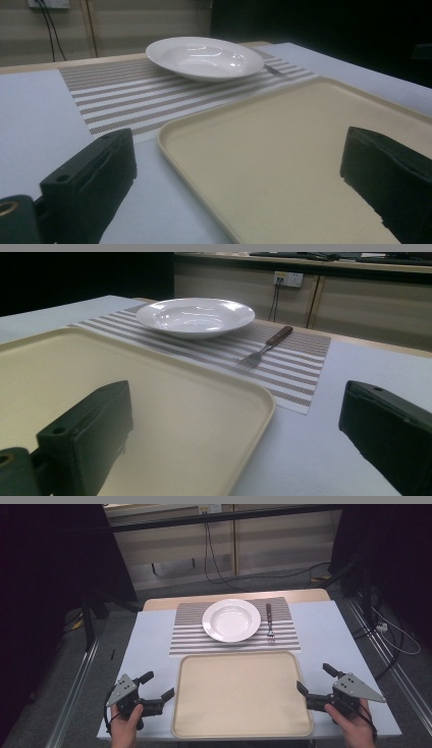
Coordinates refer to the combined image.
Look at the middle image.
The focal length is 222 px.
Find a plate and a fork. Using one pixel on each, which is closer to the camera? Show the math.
Plate: at (196, 316), depth ≈ 46.0 cm
Fork: at (267, 346), depth ≈ 35.7 cm
Comparison: 35.7 < 46.0
Closer: fork
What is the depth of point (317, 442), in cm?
19.2
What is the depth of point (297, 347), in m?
0.36
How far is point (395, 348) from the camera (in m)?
0.42
